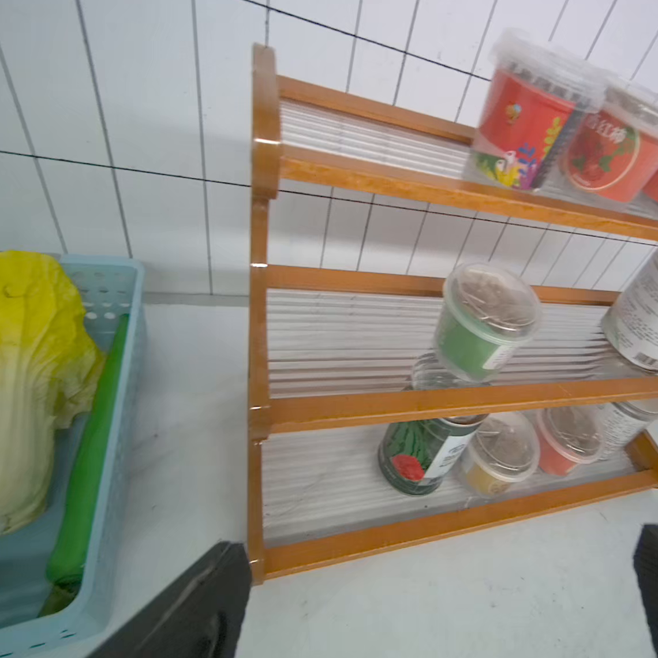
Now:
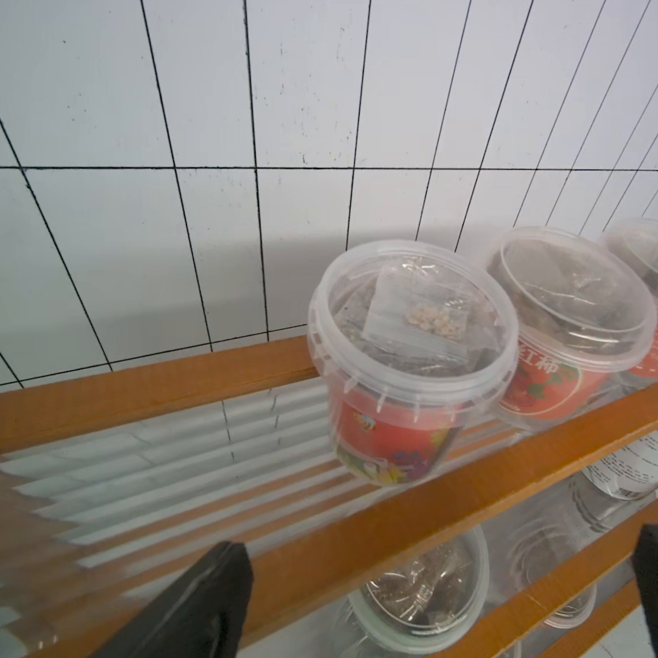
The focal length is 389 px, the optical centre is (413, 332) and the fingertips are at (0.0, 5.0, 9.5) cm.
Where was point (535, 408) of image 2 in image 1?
[600, 182]
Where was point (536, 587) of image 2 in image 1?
[565, 382]
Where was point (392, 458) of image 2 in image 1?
[518, 151]
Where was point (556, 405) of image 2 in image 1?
[616, 180]
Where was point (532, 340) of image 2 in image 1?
[610, 110]
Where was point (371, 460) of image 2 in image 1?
[503, 155]
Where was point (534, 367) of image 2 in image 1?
[607, 139]
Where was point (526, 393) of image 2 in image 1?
[596, 167]
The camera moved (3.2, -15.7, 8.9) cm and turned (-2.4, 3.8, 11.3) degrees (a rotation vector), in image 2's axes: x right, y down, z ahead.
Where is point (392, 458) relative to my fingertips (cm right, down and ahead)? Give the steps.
In image 1: (518, 151)
Lens distortion: small, but non-square pixels can throw off triangulation
Depth by eye: about 13.5 cm
Right of the camera: about -0.7 cm
Down from the camera: about 4.1 cm
Offset = (right, down, depth) - fingertips = (-0.7, 4.1, 13.5) - (0.0, 5.0, 9.5) = (-0.7, -0.9, 4.0) cm
Between the fingers? no
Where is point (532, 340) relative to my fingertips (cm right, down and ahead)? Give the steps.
In image 1: (610, 110)
Lens distortion: small, but non-square pixels can throw off triangulation
Depth by eye: about 14.6 cm
Right of the camera = (x - centre x) * depth / focal length = (532 - 413) * 14.6 / 389 = 4.5 cm
Down from the camera = (y - centre y) * depth / focal length = (340 - 332) * 14.6 / 389 = 0.3 cm
Offset = (right, down, depth) - fingertips = (4.5, 0.3, 14.6) - (0.0, 5.0, 9.5) = (4.5, -4.7, 5.1) cm
Between the fingers? no
